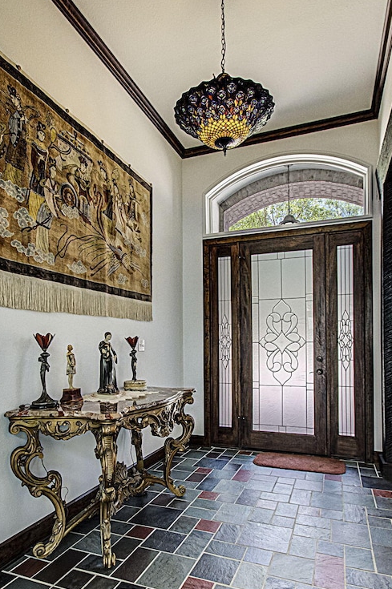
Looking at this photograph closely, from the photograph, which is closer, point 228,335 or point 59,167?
point 59,167

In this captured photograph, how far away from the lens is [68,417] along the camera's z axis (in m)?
2.12

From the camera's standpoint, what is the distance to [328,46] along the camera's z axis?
11.0 feet

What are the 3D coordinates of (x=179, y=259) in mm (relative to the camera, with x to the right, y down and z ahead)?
(-199, -408, 4762)

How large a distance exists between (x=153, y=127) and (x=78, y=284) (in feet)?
7.25

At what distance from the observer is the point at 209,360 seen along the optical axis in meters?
4.63

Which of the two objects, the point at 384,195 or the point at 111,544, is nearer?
the point at 111,544

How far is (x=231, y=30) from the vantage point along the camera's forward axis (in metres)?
3.17

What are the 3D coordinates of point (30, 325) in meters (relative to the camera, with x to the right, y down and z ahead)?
(-1.01, 0.19, 2.42)

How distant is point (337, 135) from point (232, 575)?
417 cm

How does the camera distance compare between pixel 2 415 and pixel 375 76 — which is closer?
pixel 2 415

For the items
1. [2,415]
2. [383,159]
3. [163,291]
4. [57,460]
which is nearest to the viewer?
[2,415]

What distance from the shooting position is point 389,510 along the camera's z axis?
2765mm

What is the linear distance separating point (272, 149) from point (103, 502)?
3966mm

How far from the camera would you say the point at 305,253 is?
14.4 ft

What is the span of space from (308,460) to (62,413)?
9.20 feet

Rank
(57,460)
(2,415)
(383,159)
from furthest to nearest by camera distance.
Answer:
(383,159), (57,460), (2,415)

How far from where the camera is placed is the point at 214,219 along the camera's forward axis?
4.98 m

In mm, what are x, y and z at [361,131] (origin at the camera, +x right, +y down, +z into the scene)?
(1718, -1681, 4275)

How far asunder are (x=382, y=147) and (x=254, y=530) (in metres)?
3.28

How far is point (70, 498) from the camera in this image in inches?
105

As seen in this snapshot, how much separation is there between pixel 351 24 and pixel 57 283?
9.40 ft

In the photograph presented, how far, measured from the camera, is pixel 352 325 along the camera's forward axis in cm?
415
